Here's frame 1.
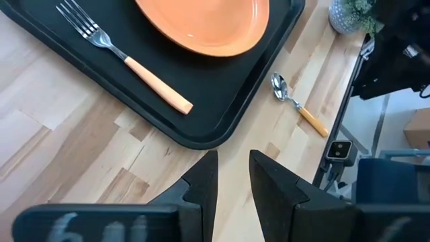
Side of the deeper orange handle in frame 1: right.
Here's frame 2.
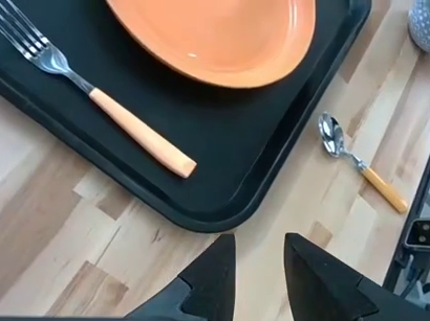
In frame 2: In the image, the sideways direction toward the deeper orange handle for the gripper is right.
